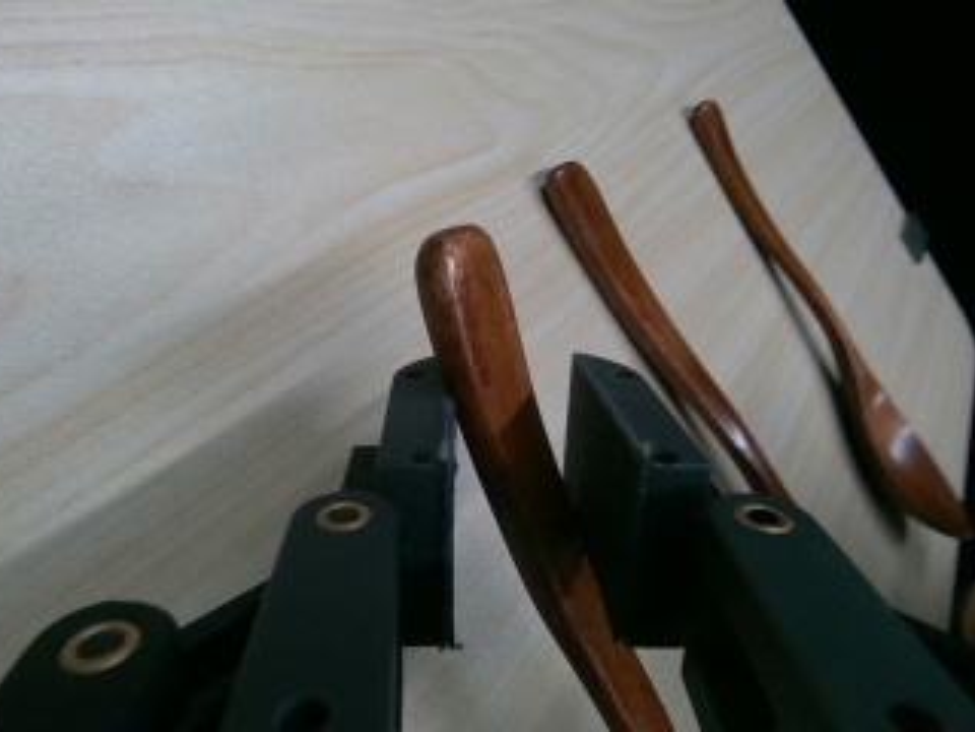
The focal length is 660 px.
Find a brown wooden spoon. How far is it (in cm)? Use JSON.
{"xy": [464, 297], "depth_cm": 8.1}
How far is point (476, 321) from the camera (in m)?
0.082
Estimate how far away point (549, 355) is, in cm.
15.5
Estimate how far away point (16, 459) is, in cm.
8.4
